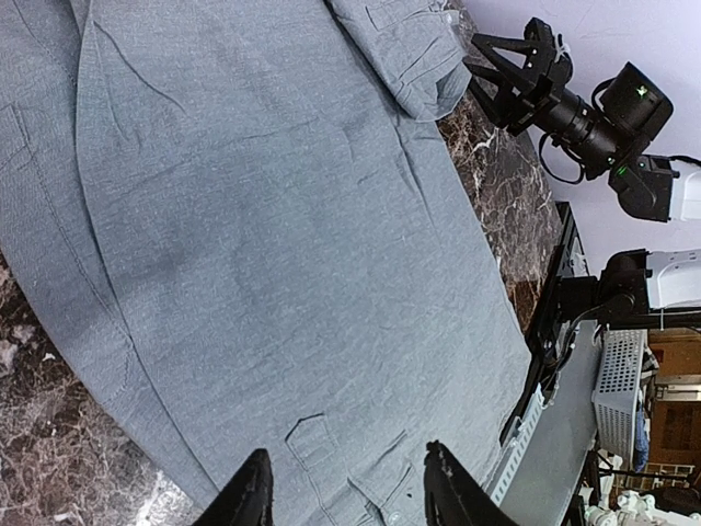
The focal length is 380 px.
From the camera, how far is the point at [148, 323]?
approximately 15.6 cm
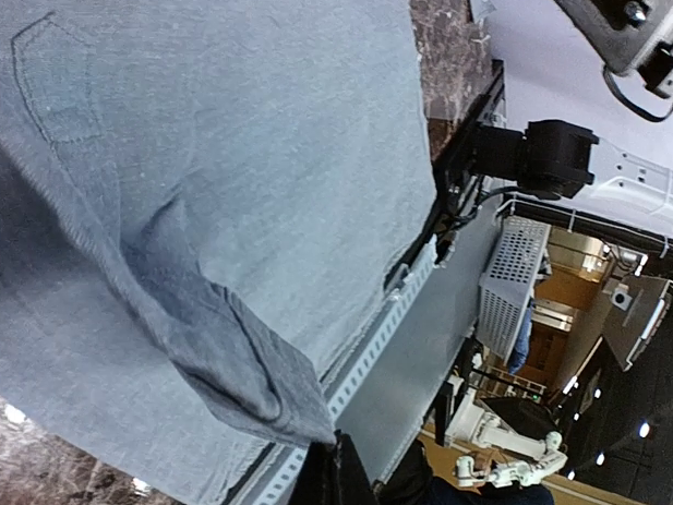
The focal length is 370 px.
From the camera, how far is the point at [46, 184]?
approximately 9.1 cm
